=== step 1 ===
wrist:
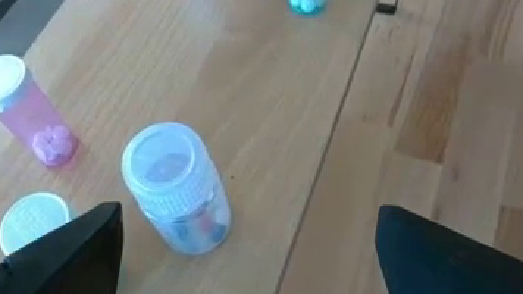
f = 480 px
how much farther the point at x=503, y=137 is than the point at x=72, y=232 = 31 cm
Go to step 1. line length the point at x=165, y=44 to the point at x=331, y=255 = 19 cm
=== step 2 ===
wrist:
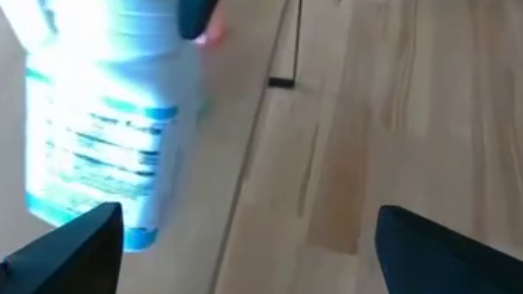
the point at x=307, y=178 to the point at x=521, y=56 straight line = 24 cm
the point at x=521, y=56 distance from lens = 46 cm
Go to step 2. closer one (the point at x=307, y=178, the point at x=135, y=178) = the point at x=135, y=178
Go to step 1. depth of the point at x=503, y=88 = 42 cm
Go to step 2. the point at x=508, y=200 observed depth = 37 cm
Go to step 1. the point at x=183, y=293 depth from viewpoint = 20 cm
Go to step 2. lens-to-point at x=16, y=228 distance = 20 cm
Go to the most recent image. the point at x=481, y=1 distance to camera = 50 cm
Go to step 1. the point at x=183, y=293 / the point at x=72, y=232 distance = 13 cm
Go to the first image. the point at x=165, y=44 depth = 28 cm
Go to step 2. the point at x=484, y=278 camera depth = 8 cm
